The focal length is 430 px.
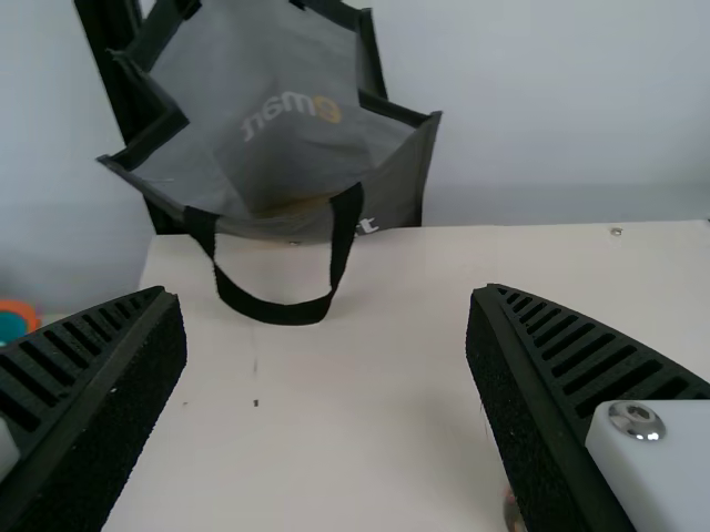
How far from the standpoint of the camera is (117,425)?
8.2 centimetres

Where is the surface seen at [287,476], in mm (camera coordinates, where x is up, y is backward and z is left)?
(-178, -353, 55)

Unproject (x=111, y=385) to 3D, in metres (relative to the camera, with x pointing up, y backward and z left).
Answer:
(-0.024, -0.081, 0.046)

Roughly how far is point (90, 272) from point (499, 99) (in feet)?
2.489

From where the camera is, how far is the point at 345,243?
0.339 meters

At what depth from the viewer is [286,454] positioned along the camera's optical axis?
14.36 inches

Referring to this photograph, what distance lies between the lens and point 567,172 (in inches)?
30.63

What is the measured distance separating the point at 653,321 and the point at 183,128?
537 millimetres

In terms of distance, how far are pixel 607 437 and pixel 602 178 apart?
0.868 metres

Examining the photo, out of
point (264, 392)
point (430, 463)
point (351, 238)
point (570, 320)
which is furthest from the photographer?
point (264, 392)

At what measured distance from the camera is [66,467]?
66 millimetres

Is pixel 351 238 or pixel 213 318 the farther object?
pixel 213 318

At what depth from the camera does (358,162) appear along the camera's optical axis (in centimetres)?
63.5

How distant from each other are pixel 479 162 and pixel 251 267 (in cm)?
44.5

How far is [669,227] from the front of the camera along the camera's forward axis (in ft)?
1.999

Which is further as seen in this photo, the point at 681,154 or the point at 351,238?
the point at 681,154

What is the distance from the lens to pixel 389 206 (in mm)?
504

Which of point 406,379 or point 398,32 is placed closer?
point 406,379

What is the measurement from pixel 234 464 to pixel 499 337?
32.9 cm

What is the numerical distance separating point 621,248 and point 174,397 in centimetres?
56.8

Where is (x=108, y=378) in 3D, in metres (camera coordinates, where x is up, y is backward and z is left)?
(-0.023, -0.082, 0.047)

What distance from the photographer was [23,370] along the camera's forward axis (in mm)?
80

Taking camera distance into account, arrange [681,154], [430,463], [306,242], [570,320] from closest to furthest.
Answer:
[570,320] → [430,463] → [306,242] → [681,154]
